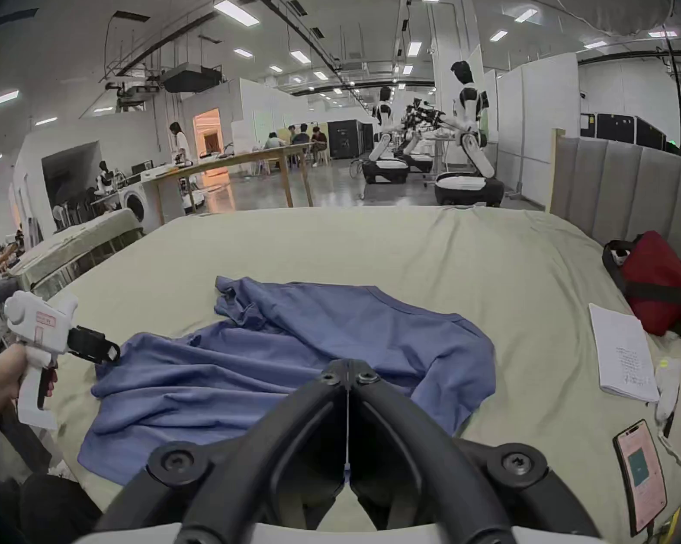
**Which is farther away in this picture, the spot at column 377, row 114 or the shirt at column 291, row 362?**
The spot at column 377, row 114 is deeper.

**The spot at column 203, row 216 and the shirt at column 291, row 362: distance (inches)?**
Somewhere around 48.0 inches.

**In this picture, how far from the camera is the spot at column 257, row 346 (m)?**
Close to 0.357 metres.

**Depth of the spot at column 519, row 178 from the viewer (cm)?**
The camera is 251.4 centimetres from the spot at column 519, row 178.

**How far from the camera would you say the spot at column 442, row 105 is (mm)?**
4329 millimetres or so.

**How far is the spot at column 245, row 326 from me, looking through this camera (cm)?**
Depth: 39.9 centimetres.

